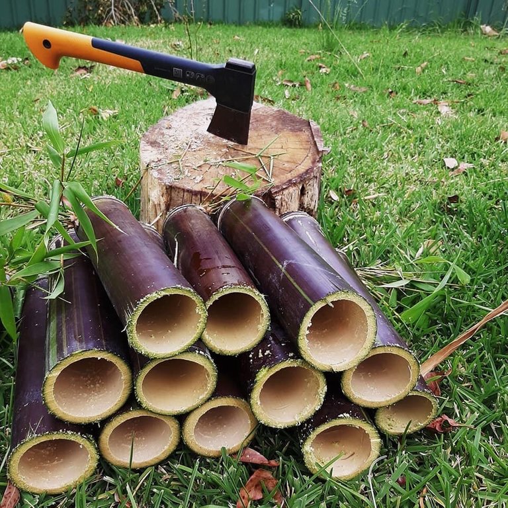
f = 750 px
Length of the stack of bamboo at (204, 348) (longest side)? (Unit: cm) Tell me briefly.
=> About 41.2 centimetres.
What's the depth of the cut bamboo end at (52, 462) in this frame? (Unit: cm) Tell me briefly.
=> The cut bamboo end at (52, 462) sits about 79.6 centimetres away.
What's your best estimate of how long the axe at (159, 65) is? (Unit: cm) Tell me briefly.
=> close to 33.9 centimetres
